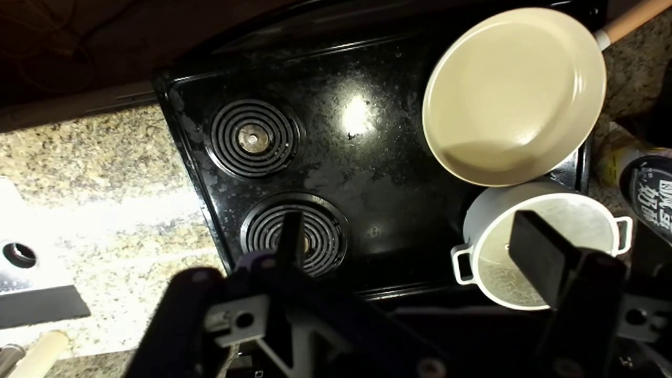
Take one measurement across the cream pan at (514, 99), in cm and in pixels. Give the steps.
Physical span: about 25.1 cm
Edges: (470, 29), (600, 111)
Span in pixels = sqrt((600 - 470)^2 + (111 - 29)^2) = 154 px
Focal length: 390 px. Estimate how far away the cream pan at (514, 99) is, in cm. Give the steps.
Depth = focal length * physical span / span in pixels = 390 * 25.1 / 154 = 63.6 cm
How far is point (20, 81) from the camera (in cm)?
149.2
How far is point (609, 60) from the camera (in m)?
0.698
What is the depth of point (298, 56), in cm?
63.9
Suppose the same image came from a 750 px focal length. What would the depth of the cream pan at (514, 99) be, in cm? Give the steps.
Depth = focal length * physical span / span in pixels = 750 * 25.1 / 154 = 122.2 cm
